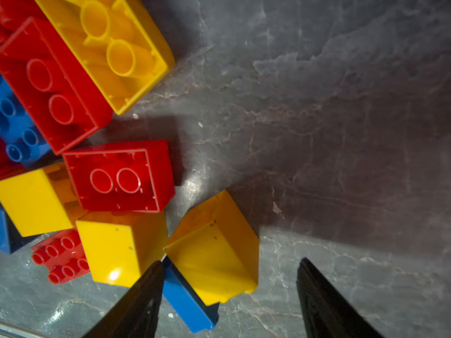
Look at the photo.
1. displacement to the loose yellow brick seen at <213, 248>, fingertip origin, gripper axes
left 0.8cm, up 1.5cm, forward 0.1cm
